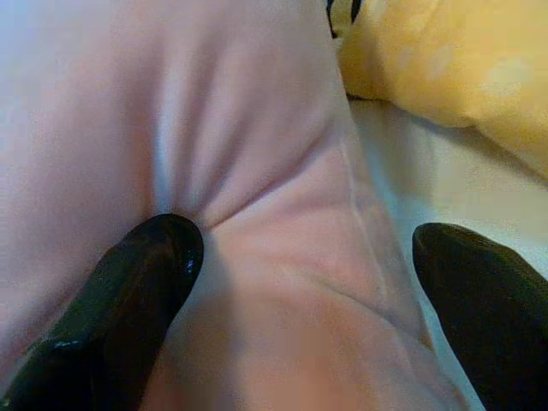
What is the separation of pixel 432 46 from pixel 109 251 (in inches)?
5.58

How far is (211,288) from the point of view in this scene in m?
0.09

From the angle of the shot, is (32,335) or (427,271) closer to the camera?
(32,335)

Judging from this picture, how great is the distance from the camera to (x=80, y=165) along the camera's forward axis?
0.08m

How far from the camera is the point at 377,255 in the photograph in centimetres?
10.3

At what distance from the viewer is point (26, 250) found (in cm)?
7.5

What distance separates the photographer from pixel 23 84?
0.08m

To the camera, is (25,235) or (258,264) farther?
(258,264)

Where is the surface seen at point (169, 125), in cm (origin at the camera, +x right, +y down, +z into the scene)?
(-2.7, -2.1, 9.0)

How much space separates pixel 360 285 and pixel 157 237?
55 millimetres

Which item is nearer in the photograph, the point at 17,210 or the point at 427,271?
the point at 17,210

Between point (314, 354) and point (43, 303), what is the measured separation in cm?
6.2

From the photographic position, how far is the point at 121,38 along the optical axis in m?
0.08

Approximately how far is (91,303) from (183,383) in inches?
1.30

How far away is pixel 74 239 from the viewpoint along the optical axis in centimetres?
8.0

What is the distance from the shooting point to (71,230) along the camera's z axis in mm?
79

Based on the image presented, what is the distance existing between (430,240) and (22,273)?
100 millimetres

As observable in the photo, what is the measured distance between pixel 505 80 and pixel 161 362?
13.6 centimetres

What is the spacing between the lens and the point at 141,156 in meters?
0.09

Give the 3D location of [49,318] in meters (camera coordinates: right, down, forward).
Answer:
(-0.048, 0.024, 0.076)

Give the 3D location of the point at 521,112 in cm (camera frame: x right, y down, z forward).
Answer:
(8.0, -3.0, 11.3)
